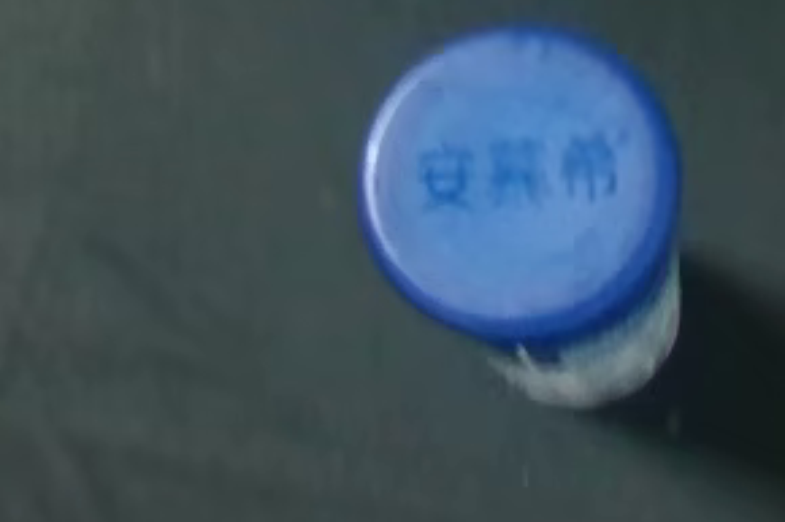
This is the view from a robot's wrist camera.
Side to side, the width of the blue cap is about 4.8 cm.
